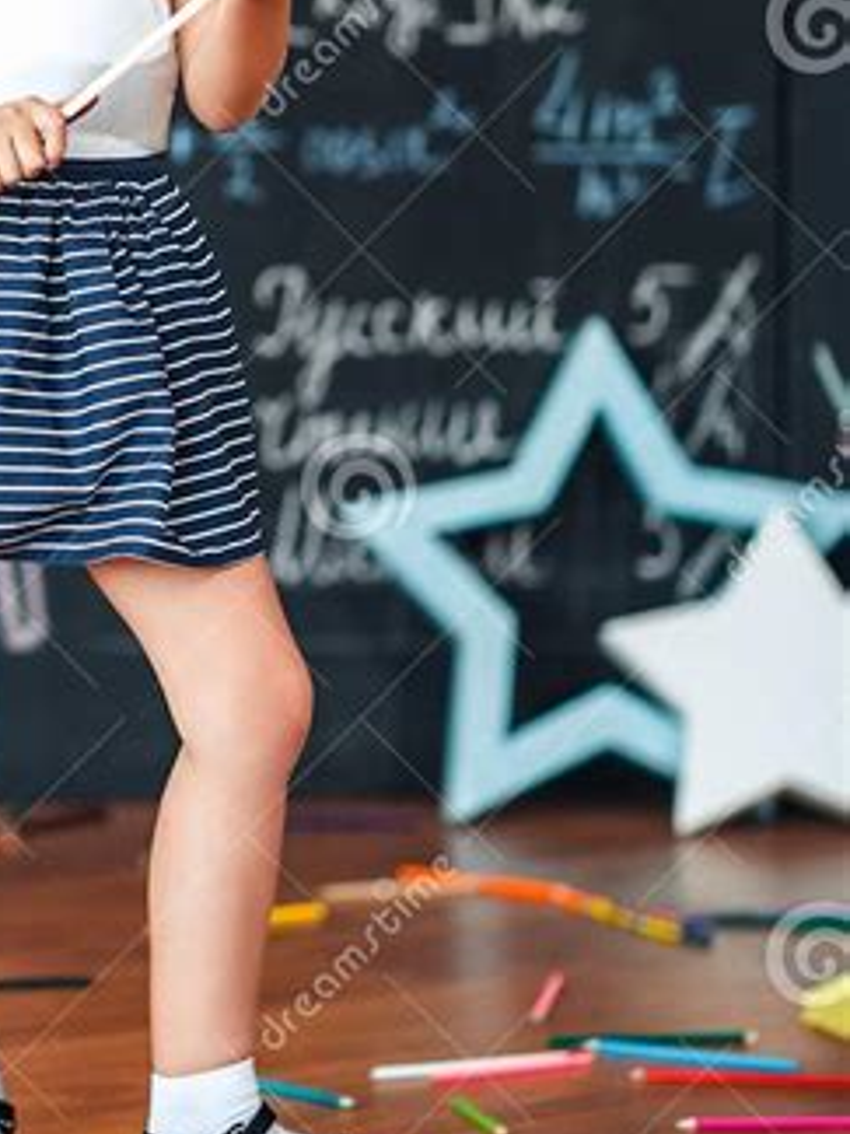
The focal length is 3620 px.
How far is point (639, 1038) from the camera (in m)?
2.826
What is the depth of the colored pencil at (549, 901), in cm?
333.0
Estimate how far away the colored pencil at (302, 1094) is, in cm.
264.6
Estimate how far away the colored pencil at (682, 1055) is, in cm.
277.3
